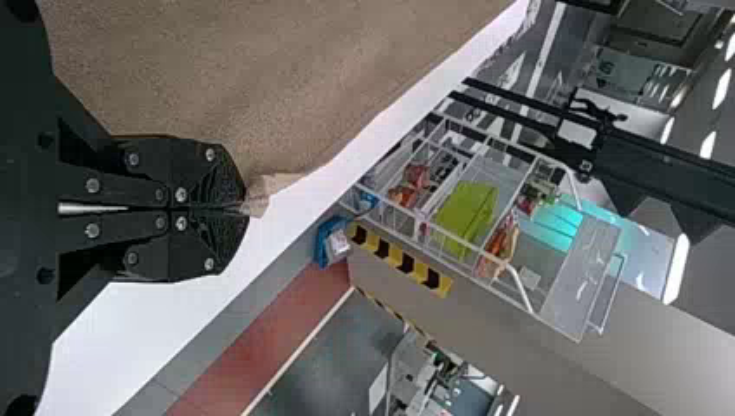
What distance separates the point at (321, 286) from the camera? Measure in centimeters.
Roughly 276.4cm.
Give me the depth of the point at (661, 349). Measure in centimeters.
It's 201.1cm away.
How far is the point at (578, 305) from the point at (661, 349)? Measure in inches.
That's roughly 29.2in.
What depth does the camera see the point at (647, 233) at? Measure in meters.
2.551m, roughly.
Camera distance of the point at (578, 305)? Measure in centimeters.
172.7cm from the camera.
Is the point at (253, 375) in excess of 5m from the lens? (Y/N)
N
